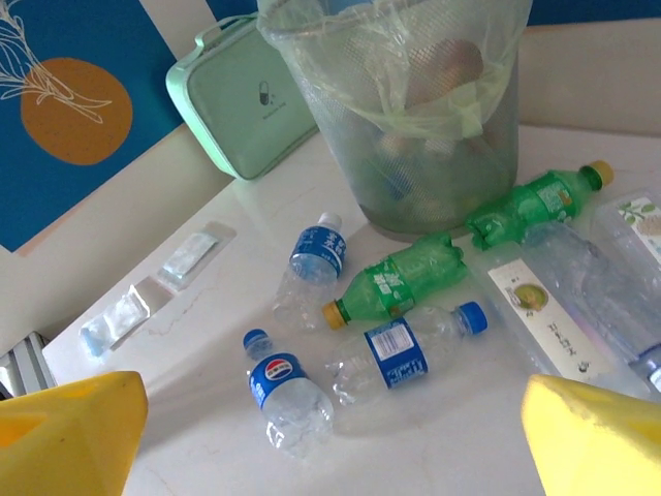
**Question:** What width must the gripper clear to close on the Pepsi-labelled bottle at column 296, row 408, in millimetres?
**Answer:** 55 mm, roughly.

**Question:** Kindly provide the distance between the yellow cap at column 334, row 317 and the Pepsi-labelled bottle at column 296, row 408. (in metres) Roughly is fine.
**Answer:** Straight line: 0.10 m.

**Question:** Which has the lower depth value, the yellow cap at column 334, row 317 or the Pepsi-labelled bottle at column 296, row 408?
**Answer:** The Pepsi-labelled bottle, by the look of it.

